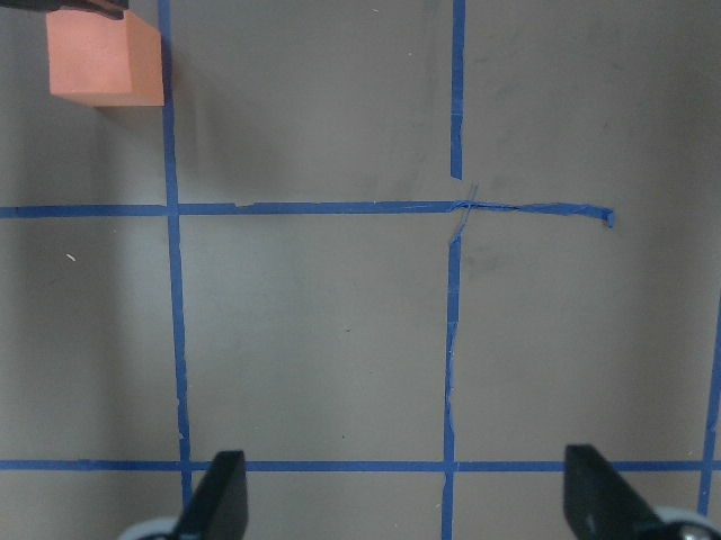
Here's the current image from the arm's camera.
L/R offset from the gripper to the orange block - Left: 20 cm.
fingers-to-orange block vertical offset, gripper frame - Up: 19 cm.
